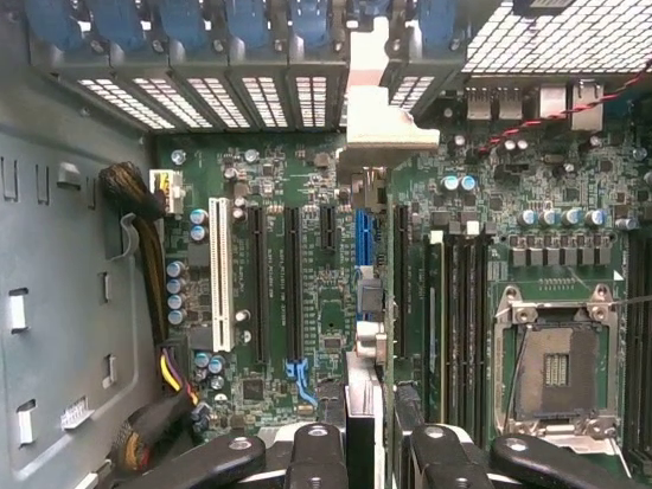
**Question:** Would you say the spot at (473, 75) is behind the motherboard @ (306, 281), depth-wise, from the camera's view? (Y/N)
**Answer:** N.

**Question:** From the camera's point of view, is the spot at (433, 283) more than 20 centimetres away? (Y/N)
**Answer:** Y.

